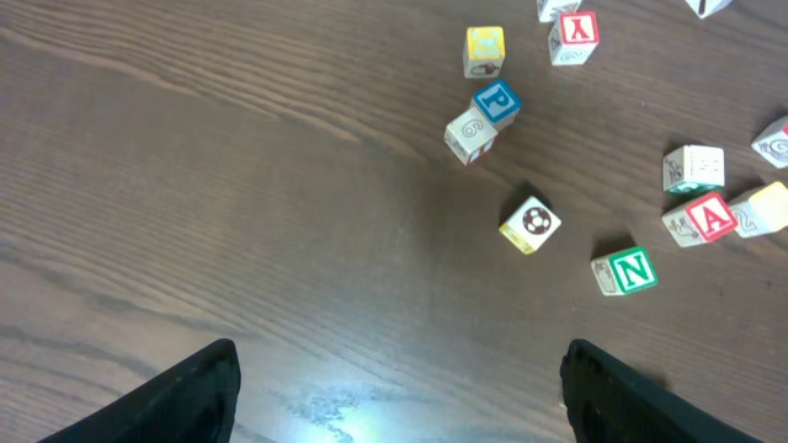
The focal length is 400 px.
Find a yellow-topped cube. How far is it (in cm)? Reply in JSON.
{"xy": [485, 44], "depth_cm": 33.1}
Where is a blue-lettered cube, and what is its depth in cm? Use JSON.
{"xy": [496, 100], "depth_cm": 32.1}
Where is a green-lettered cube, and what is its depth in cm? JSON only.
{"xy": [624, 272], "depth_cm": 29.1}
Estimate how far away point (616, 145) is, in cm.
34.1
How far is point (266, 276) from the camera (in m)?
0.331
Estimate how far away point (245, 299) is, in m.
0.328
